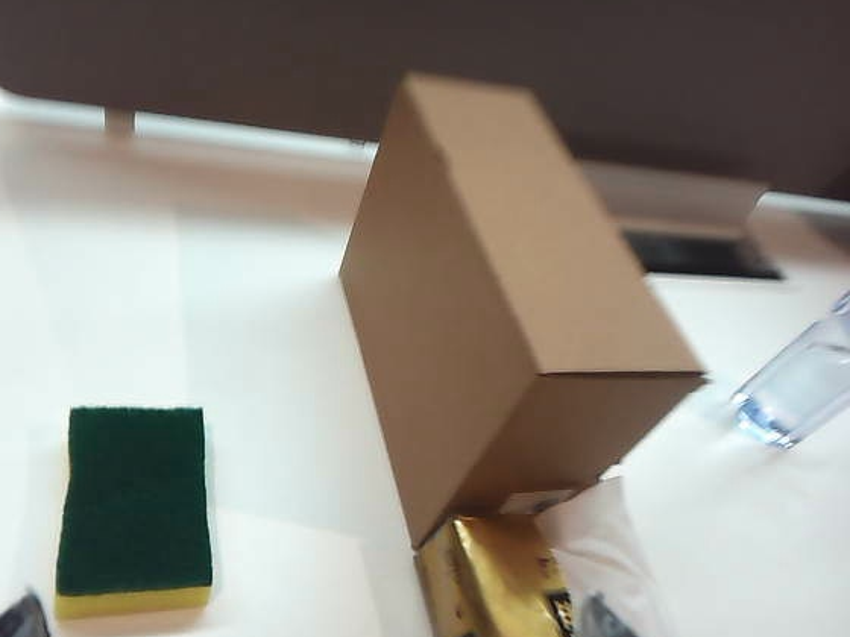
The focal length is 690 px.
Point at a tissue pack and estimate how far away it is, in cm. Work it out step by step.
Pixel: (503, 619)
Endpoints: (434, 634), (567, 599)
Size in the image = sqrt((567 - 434)**2 + (634 - 599)**2) = 138 px
Physical size ~ 7.3 cm
Depth = focal length * physical size / size in the image = 690 * 7.3 / 138 = 36.5 cm
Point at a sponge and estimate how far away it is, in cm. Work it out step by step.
Pixel: (134, 508)
Endpoints: (134, 408), (134, 613)
Size in the image = 613 - 408 = 205 px
Physical size ~ 10.6 cm
Depth = focal length * physical size / size in the image = 690 * 10.6 / 205 = 35.7 cm
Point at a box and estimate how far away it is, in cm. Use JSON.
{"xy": [509, 299], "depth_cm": 31.4}
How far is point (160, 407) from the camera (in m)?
0.422
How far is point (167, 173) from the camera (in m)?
0.576
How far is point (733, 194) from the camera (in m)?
0.790
